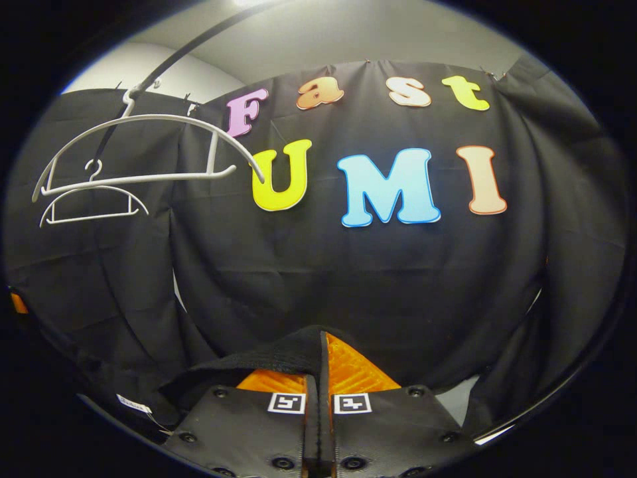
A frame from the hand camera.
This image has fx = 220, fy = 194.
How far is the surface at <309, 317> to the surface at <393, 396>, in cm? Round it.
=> 78 centimetres
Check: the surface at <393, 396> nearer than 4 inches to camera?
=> yep
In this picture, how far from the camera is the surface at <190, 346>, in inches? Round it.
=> 40 inches
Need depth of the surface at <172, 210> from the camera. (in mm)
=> 1018 millimetres
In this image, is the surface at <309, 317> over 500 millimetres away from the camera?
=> yep
